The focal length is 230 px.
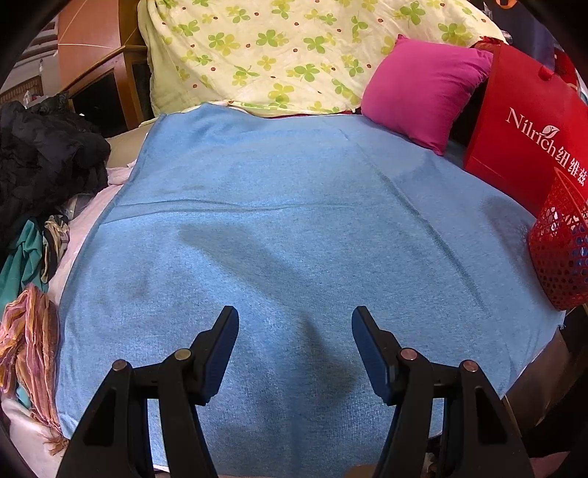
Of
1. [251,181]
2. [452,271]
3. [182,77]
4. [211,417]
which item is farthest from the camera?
[182,77]

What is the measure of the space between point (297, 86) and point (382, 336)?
2.961 feet

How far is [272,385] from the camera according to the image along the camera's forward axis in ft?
0.480

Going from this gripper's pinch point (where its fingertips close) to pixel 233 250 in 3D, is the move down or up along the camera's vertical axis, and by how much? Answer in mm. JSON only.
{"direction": "up", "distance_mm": 36}

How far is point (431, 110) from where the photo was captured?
14.84 inches

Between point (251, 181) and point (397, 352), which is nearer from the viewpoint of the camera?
point (397, 352)

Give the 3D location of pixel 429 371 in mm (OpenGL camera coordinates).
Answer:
(48, -42, -61)

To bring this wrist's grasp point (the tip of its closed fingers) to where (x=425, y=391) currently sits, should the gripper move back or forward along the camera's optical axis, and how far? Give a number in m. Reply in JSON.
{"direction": "back", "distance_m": 0.078}

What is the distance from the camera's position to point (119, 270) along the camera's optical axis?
22.6 cm

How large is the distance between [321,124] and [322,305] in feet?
1.712

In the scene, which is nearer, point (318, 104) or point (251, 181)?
point (251, 181)

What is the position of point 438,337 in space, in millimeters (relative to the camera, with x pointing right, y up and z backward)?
(124, -72, -154)

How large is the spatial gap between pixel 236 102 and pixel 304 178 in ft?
1.611

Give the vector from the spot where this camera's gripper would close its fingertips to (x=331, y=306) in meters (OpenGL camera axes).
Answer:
(0.033, -0.010, -0.055)

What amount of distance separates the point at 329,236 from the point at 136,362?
0.241 m

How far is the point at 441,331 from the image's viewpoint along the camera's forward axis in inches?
6.19

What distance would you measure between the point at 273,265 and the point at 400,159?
32.7cm

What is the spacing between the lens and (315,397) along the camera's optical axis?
13.5 centimetres

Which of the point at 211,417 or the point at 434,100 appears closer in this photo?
the point at 211,417

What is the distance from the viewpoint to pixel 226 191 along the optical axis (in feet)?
1.052

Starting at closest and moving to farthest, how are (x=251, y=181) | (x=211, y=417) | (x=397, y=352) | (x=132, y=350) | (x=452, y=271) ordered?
(x=397, y=352)
(x=211, y=417)
(x=132, y=350)
(x=452, y=271)
(x=251, y=181)

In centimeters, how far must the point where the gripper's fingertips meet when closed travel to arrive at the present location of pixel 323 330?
5.4

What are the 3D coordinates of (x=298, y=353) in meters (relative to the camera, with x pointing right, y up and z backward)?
(0.004, -0.076, -0.158)

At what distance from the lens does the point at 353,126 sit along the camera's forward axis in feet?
1.728

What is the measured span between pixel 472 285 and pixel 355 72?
91.6 centimetres

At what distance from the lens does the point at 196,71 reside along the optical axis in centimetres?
57.6

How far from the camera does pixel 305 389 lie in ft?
0.458
